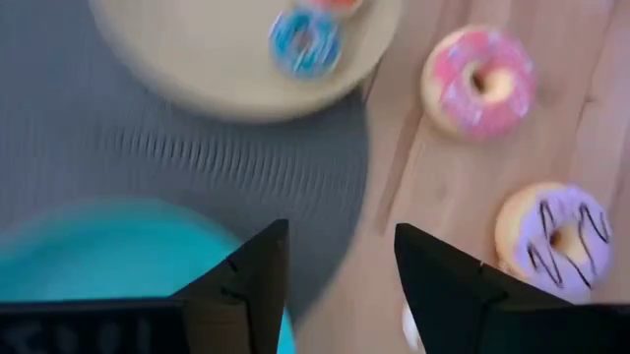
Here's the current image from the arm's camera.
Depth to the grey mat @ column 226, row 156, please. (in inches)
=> 8.2
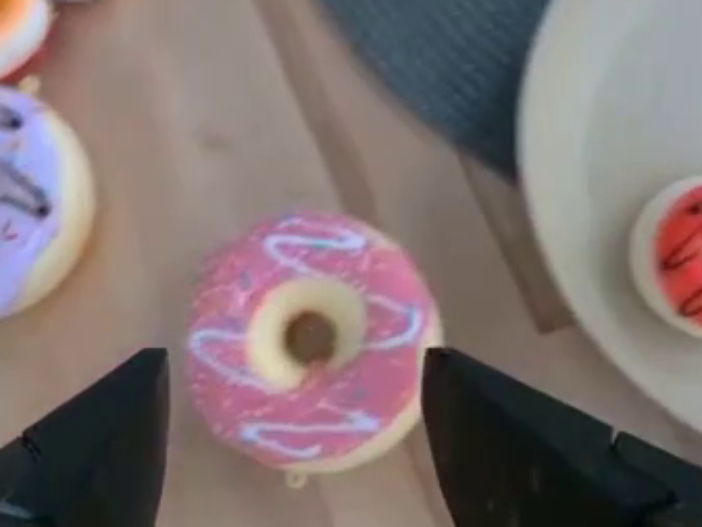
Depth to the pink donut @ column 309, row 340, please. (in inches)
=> 8.7
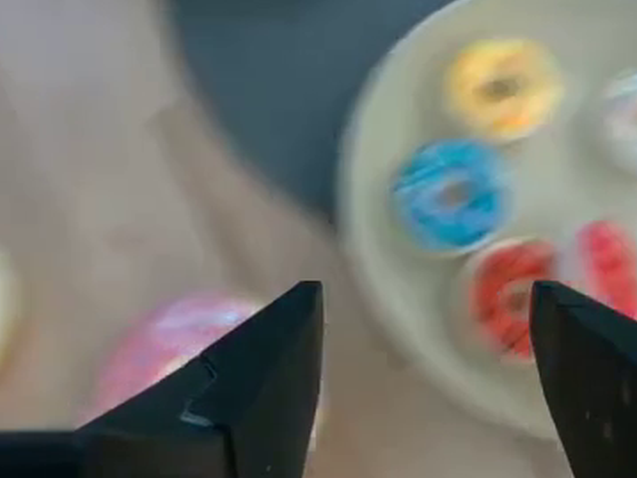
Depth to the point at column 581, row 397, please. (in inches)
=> 3.2
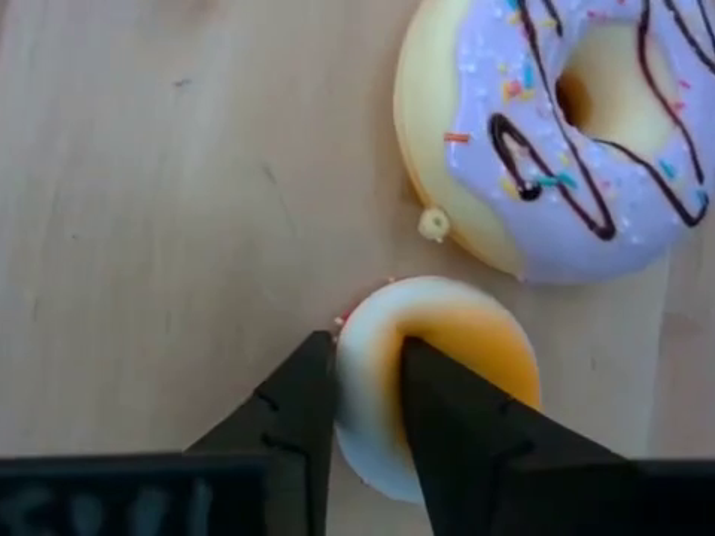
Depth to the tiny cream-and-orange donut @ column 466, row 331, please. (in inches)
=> 3.8
